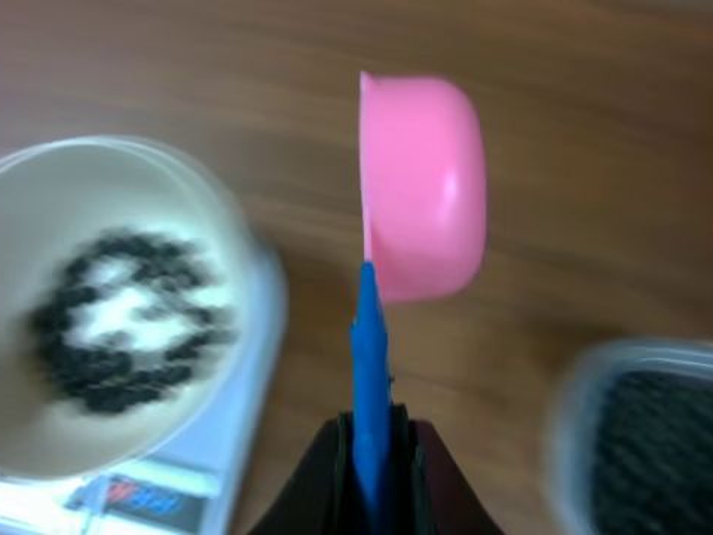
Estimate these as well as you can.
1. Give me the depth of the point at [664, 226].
around 13.1 inches
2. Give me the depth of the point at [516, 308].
around 12.7 inches
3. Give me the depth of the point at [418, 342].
around 12.6 inches
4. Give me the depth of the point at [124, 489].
around 11.4 inches
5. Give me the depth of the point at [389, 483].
around 3.0 inches
